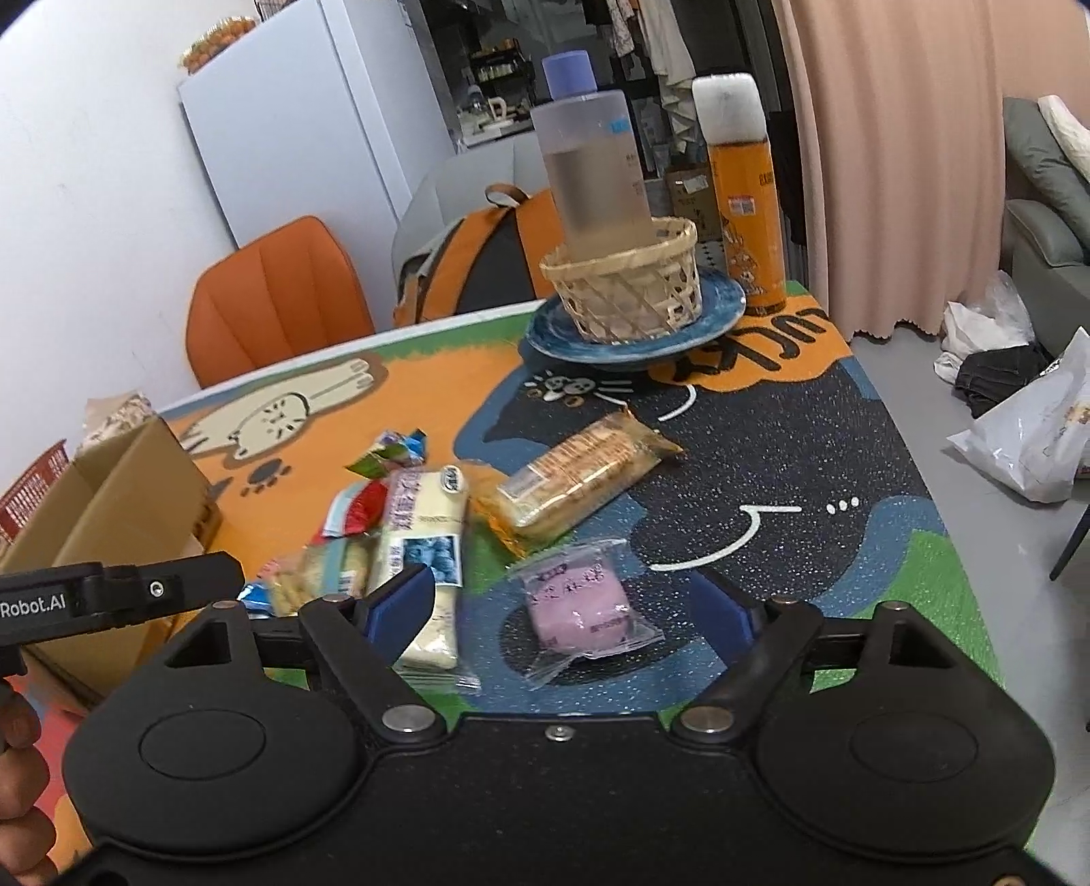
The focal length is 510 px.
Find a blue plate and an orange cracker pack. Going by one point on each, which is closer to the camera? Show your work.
Blue plate: at (714, 319), depth ≈ 31.9 cm
Orange cracker pack: at (580, 470), depth ≈ 24.7 cm
Compare the depths: 24.7 < 31.9
Answer: orange cracker pack
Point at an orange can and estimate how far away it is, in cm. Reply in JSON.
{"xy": [746, 198], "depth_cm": 31.5}
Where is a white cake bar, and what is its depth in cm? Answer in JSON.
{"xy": [429, 509], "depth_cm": 24.7}
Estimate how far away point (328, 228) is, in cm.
100.7
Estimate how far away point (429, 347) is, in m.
0.484
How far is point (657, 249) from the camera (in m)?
0.289
